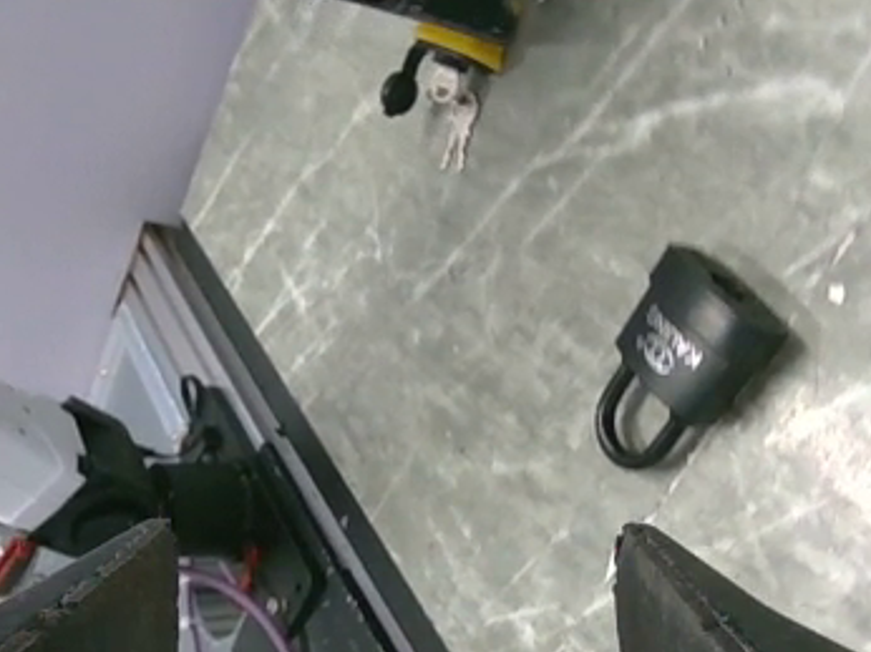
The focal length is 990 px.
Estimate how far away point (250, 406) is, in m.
0.676
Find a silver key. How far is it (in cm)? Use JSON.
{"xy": [466, 109], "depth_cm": 51.9}
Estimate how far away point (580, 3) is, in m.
0.458
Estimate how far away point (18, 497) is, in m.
0.534
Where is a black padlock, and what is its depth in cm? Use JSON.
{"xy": [701, 336], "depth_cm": 36.4}
